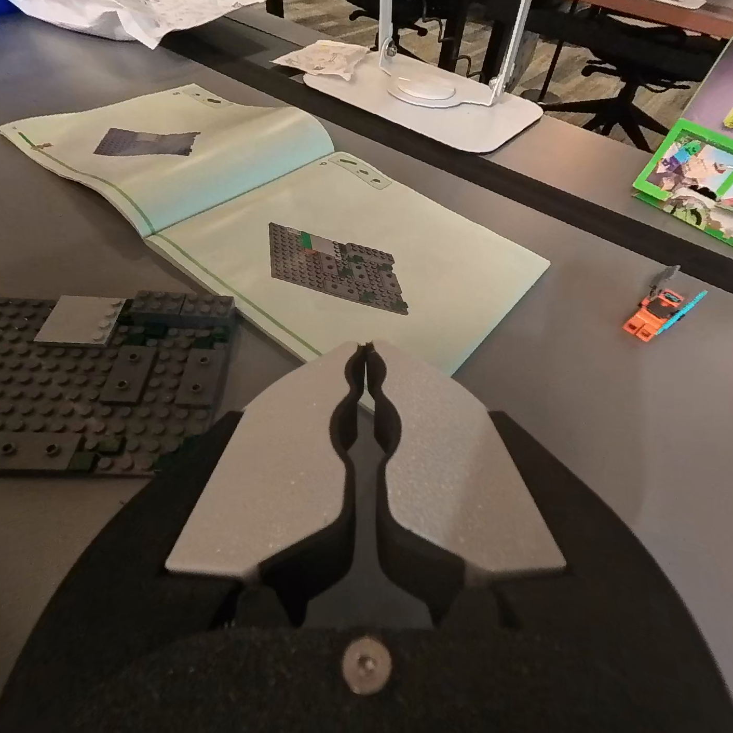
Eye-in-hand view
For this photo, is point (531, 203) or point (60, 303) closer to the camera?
point (60, 303)
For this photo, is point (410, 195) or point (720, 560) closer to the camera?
point (720, 560)
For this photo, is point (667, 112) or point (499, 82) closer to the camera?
point (499, 82)
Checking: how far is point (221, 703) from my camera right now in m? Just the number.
0.046
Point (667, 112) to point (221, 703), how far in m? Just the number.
3.458
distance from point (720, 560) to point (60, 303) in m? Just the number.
0.326
